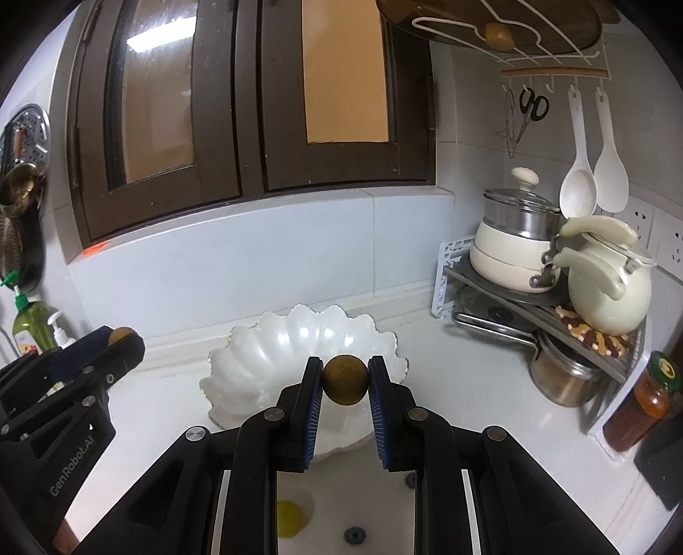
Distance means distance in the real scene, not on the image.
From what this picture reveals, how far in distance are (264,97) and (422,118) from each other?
322mm

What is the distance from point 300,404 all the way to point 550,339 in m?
0.39

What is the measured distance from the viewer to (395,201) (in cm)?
44.8

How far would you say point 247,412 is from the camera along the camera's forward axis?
32.5 cm

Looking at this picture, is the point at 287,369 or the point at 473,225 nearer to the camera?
the point at 287,369

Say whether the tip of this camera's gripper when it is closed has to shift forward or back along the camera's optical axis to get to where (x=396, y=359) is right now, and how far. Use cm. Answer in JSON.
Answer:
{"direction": "forward", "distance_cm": 22.4}

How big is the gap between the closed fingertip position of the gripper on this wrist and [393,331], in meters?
0.39

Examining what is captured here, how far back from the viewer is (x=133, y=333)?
0.12m

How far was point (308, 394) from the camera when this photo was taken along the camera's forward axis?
3.38 inches

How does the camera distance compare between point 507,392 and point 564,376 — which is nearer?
point 564,376

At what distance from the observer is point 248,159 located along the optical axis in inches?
15.40

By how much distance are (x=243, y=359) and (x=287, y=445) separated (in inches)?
14.68

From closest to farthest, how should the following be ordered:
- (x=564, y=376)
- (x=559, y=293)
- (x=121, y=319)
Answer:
(x=564, y=376) < (x=559, y=293) < (x=121, y=319)

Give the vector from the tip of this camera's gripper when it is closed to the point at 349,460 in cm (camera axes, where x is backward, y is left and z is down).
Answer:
(-15.0, -0.4, 17.0)

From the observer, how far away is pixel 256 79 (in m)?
0.33

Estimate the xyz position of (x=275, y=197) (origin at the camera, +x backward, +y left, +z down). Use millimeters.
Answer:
(-430, 124, -168)

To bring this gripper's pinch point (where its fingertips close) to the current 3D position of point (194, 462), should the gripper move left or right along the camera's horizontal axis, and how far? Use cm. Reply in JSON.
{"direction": "left", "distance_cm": 3.9}

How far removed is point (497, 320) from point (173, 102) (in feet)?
2.45

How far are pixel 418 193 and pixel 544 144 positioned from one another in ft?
0.88

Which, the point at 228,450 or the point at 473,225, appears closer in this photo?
the point at 228,450

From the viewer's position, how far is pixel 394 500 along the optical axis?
22.7 centimetres

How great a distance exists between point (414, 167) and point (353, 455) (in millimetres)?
532

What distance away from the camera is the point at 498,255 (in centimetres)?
35.7

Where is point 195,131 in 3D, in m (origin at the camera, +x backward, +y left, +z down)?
(-0.333, 0.257, -0.278)

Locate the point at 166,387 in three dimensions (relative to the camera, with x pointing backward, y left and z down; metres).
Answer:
(-0.372, 0.321, 0.169)

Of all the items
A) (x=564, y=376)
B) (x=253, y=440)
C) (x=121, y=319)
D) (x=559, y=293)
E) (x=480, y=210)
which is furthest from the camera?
(x=480, y=210)

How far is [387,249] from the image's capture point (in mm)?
488
